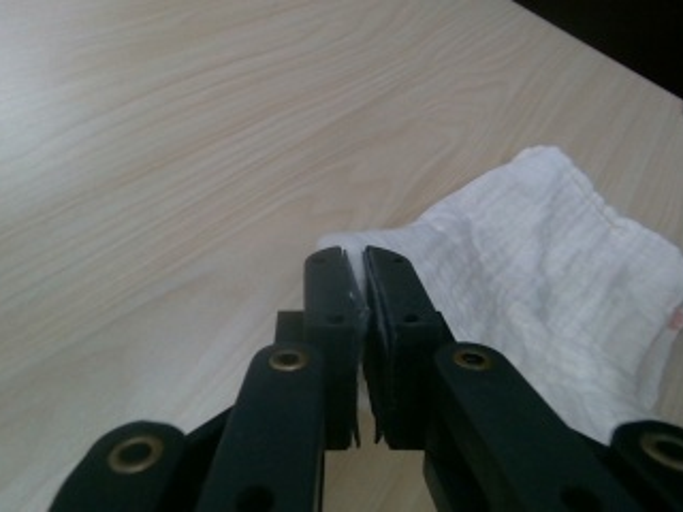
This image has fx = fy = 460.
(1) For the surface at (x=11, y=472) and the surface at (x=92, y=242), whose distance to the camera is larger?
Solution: the surface at (x=92, y=242)
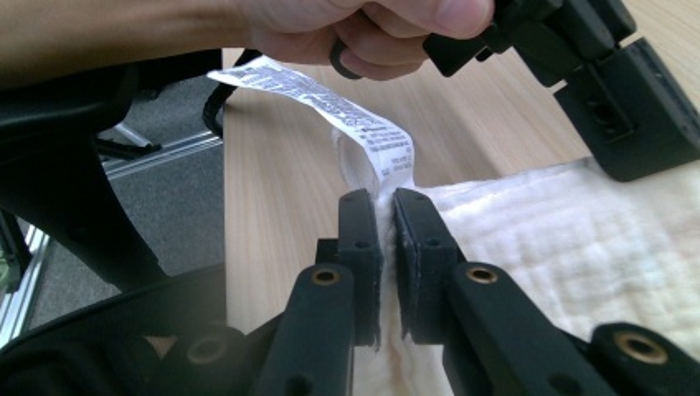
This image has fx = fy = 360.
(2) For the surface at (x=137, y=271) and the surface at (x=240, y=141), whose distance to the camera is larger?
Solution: the surface at (x=137, y=271)
